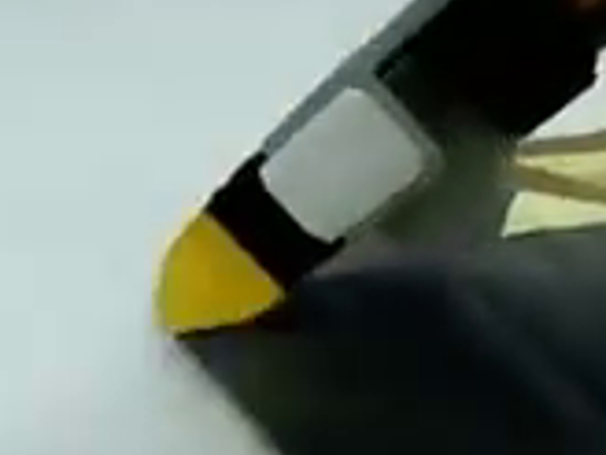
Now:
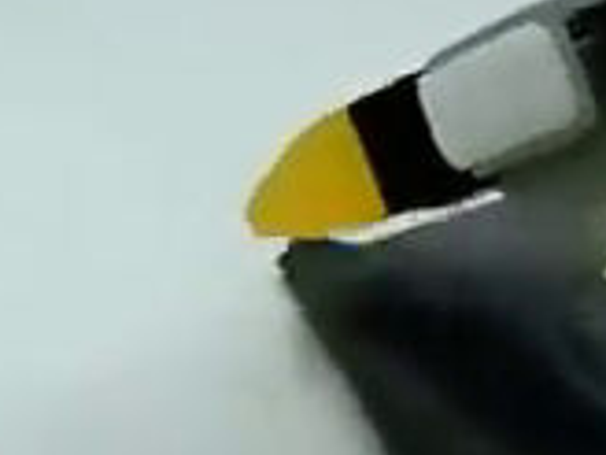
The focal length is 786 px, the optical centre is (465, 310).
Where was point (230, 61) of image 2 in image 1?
[85, 91]
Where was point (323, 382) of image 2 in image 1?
[239, 413]
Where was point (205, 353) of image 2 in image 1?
[112, 408]
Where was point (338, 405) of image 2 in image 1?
[259, 433]
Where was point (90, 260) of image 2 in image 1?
out of view
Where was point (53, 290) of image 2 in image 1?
out of view
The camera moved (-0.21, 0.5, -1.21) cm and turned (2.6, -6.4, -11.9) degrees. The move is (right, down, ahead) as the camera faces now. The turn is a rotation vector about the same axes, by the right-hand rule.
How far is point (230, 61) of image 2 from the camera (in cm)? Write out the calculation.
Same point in image 1: (85, 91)
Lens distortion: too large to triangulate
Depth ≈ 40.0 cm
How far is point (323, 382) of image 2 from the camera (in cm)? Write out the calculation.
Same point in image 1: (239, 413)
Lens distortion: too large to triangulate
Depth ≈ 19.9 cm
